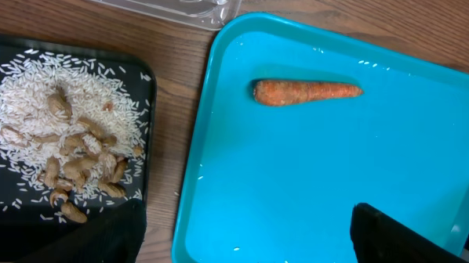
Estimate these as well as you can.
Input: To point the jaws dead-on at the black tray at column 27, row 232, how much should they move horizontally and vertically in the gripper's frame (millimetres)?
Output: 219 millimetres left, 136 millimetres down
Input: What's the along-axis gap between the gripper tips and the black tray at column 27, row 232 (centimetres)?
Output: 10 centimetres
